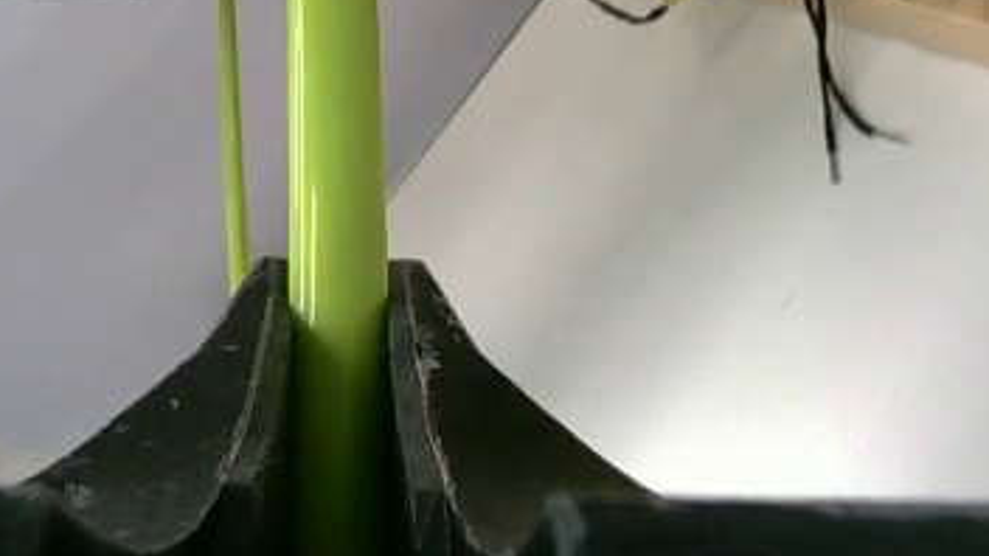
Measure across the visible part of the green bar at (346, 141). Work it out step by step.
Real size: about 1.1 cm
Opposite edges: (288, 142), (384, 141)
Size in pixels = sqrt((384 - 288)^2 + (142 - 141)^2) = 96 px
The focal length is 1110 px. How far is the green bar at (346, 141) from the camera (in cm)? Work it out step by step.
Distance from the camera = focal length * real size / size in pixels = 1110 * 1.1 / 96 = 12.7 cm
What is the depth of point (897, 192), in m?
0.570
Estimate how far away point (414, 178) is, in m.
0.882
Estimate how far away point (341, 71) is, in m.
0.128
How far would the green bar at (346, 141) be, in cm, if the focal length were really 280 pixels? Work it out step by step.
Distance from the camera = focal length * real size / size in pixels = 280 * 1.1 / 96 = 3.2 cm
